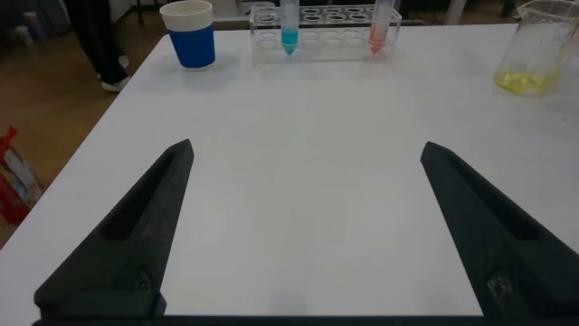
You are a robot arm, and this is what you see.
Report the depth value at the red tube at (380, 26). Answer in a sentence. In this image, the depth of the red tube at (380, 26) is roughly 46.3 cm.
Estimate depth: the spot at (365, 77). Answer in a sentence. Seen from the camera, the spot at (365, 77) lies at a depth of 45.9 cm.
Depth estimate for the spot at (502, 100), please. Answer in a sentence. By my estimate, the spot at (502, 100) is 40.8 cm from the camera.
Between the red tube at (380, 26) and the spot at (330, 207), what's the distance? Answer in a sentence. The red tube at (380, 26) and the spot at (330, 207) are 33.6 cm apart.
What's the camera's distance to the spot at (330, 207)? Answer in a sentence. The distance from the camera to the spot at (330, 207) is 27.8 cm.
